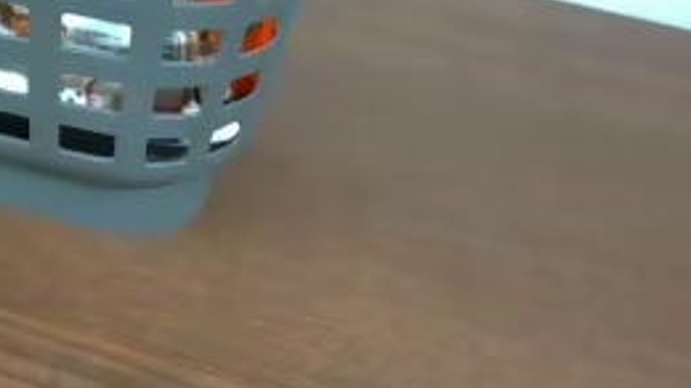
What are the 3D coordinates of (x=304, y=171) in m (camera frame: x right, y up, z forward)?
(-0.020, 0.010, 0.402)

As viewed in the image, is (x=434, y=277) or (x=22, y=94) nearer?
(x=22, y=94)

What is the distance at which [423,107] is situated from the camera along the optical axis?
0.47 metres

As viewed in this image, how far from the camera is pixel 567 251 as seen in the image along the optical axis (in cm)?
40.7

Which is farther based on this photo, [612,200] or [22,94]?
[612,200]

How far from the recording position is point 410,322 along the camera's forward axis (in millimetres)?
345

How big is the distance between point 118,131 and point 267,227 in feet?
0.32

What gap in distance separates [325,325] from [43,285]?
0.351ft

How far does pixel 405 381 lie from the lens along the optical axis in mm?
321

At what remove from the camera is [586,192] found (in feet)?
1.47

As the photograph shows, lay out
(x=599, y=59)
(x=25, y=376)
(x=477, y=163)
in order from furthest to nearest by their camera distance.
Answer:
(x=599, y=59) → (x=477, y=163) → (x=25, y=376)

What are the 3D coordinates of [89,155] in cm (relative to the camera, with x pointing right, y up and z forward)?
(-9.1, 1.4, 29.7)

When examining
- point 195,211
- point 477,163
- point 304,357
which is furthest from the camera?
point 477,163

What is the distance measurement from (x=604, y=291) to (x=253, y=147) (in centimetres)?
16.3

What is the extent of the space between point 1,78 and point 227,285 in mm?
117

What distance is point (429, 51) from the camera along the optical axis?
523 mm

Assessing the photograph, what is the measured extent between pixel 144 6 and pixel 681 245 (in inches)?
11.33

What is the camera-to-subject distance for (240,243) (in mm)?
354

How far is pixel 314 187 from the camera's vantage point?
39.5 centimetres

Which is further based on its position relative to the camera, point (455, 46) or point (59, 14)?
point (455, 46)

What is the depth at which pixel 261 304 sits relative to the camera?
13.01 inches

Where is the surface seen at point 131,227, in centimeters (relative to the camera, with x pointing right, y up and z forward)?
(-8.5, -1.3, 33.3)

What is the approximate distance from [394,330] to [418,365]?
0.66 inches
